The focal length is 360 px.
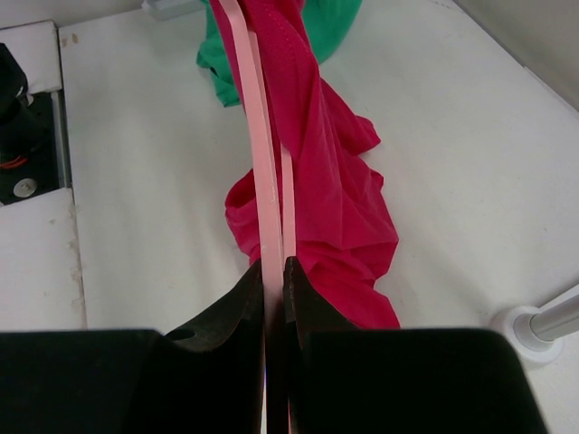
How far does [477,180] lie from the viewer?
462 millimetres

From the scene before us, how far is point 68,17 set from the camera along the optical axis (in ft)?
2.14

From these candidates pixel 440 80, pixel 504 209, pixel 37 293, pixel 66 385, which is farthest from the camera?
pixel 440 80

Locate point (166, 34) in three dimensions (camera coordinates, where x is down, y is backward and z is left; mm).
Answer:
(-327, -627, 220)

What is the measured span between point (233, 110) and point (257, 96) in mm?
418

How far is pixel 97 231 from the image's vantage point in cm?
44.2

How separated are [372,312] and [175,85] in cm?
45.4

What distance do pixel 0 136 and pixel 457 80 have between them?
648mm

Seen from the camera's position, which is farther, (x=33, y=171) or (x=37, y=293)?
(x=33, y=171)

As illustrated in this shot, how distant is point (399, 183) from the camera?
463 millimetres

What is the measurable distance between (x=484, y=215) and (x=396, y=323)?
0.625 feet

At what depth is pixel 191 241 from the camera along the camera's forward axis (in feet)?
1.42

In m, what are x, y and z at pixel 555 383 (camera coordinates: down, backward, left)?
(0.161, -0.347, -0.259)

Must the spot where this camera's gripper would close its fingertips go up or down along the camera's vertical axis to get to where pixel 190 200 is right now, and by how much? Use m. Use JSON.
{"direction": "up", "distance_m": 0.044}

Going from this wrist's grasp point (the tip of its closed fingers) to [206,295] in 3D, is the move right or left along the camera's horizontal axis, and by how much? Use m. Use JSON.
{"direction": "left", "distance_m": 0.089}

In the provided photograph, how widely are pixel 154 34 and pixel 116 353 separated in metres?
0.72

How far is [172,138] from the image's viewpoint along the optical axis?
511mm

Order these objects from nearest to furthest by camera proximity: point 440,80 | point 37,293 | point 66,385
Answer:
1. point 66,385
2. point 37,293
3. point 440,80

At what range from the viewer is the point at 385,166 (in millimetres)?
476

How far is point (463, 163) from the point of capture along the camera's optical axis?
0.47 metres

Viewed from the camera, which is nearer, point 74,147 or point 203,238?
point 203,238

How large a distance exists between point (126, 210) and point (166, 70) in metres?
0.26

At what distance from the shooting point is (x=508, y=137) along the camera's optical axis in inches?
19.45

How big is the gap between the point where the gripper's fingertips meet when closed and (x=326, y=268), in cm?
22.0

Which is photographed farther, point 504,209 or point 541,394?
point 504,209

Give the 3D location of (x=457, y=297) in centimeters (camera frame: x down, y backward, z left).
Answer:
(8.5, -39.0, -18.2)

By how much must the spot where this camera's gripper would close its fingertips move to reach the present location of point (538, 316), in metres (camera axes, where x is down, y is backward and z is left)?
(0.069, -0.173, -0.231)
